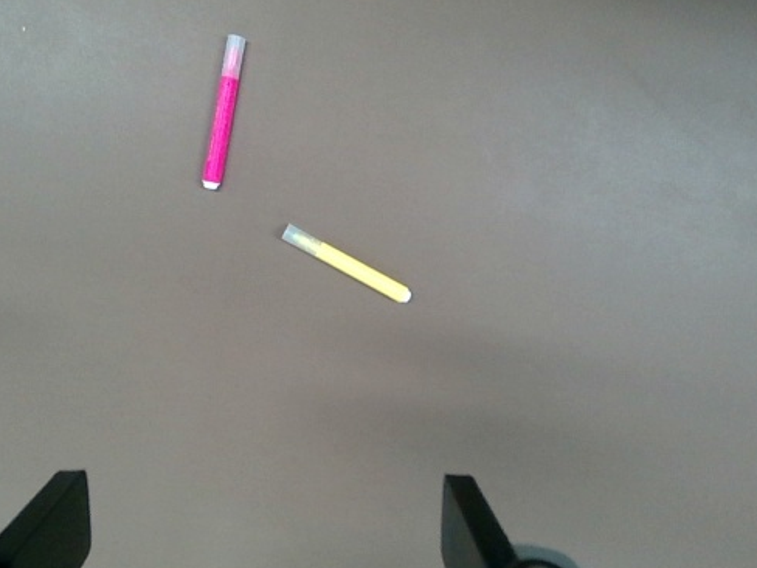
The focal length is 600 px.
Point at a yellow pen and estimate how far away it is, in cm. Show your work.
Location: (300, 238)
Opposite edges: (284, 230), (410, 298)
Span in pixels = √((410 − 284)² + (298 − 230)²) = 143 px
Actual span ≈ 13.5 cm
Distance from the camera = focal length × actual span ÷ span in pixels = 600 × 13.5 ÷ 143 = 56.6 cm
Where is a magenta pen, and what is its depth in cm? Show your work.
Location: (213, 168)
Opposite edges: (210, 188), (238, 36)
Span in pixels = √((238 − 210)² + (188 − 36)²) = 155 px
Actual span ≈ 13.3 cm
Distance from the camera = focal length × actual span ÷ span in pixels = 600 × 13.3 ÷ 155 = 51.5 cm
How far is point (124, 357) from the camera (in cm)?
56.7
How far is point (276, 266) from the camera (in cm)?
56.0
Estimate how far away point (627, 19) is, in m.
0.537
